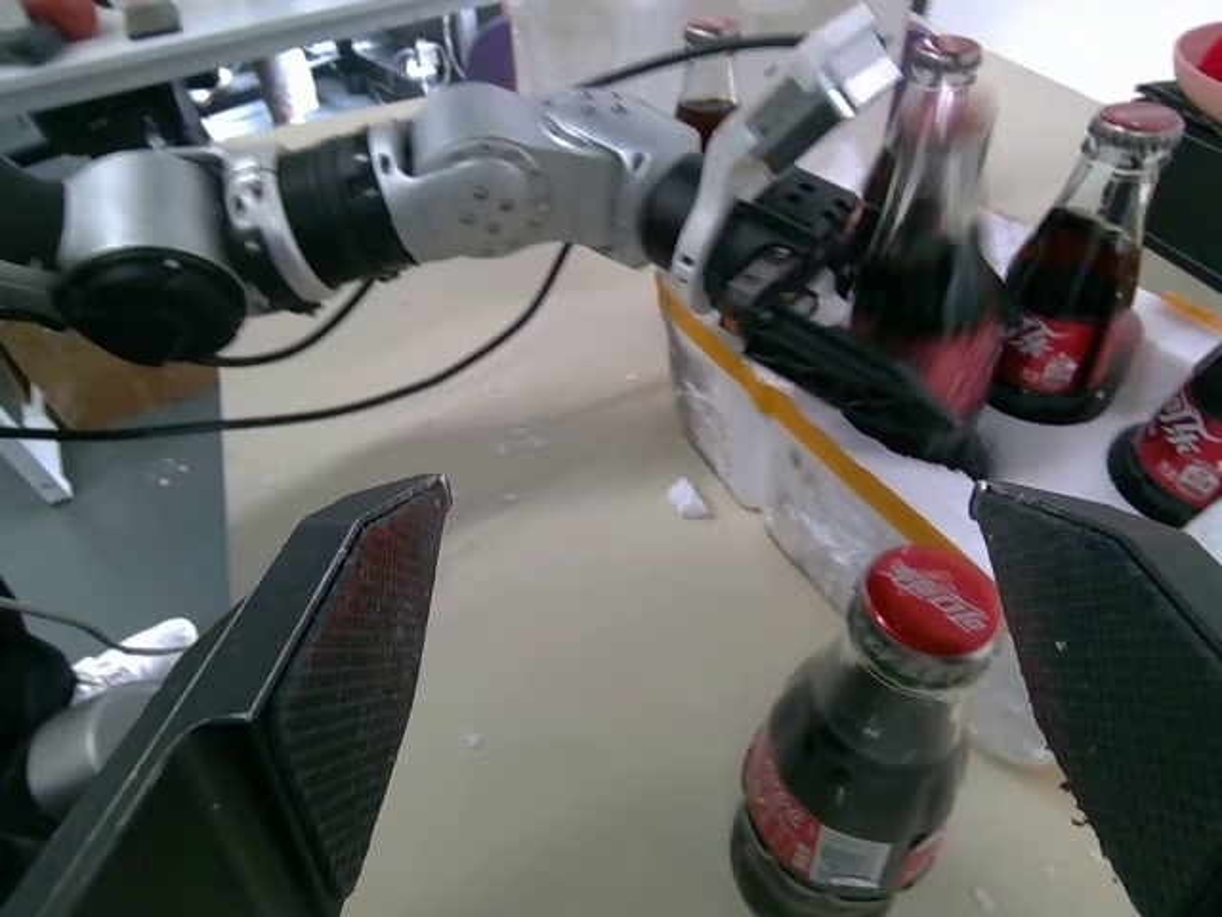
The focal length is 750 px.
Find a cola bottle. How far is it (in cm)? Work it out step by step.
Position in the image: (1072, 281)
Edges: (1049, 422), (1114, 106)
Span in the image = √((1114 − 1049)² + (422 − 106)²) = 323 px
Physical span ≈ 11.7 cm
Depth = focal length × physical span / span in the image = 750 × 11.7 / 323 = 27.2 cm
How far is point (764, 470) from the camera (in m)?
0.327
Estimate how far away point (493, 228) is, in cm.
29.0
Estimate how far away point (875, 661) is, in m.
0.160
